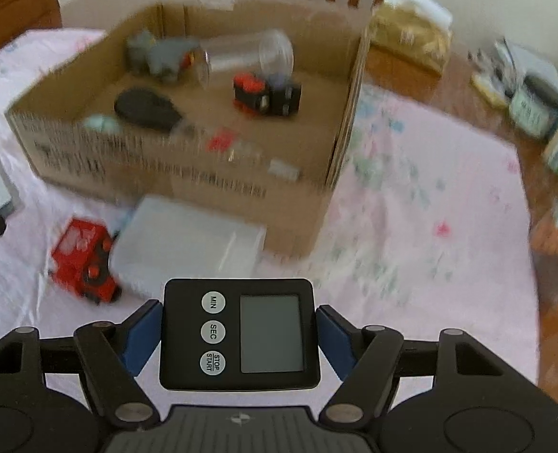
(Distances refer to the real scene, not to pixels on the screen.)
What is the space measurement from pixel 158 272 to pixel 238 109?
190mm

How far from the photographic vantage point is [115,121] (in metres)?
0.27

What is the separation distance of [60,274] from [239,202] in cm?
12.7

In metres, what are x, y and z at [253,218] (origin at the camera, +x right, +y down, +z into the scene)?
(-0.016, -0.005, 0.221)

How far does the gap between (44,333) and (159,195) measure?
4.96 inches

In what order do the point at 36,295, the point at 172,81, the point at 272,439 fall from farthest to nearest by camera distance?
the point at 172,81 > the point at 36,295 > the point at 272,439

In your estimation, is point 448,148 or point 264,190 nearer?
point 264,190

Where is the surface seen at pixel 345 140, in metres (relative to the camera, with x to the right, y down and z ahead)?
(0.044, -0.055, 0.222)

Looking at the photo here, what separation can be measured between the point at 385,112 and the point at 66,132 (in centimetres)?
32.1

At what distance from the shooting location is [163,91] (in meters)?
0.33

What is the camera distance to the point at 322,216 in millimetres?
210

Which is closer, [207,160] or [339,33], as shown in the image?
[207,160]

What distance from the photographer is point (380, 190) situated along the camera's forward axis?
303mm

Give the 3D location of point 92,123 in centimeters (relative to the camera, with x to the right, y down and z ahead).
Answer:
(-15.5, -8.8, 26.1)

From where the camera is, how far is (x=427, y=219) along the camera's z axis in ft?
0.96

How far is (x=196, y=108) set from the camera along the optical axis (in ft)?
1.04

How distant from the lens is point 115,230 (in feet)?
0.81

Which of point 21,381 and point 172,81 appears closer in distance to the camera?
point 21,381

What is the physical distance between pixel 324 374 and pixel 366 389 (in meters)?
0.15

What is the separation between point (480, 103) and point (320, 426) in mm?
527

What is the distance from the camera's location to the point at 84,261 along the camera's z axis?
199mm

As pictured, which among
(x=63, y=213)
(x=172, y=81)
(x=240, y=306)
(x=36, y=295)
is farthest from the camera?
(x=172, y=81)

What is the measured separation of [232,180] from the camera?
7.88 inches
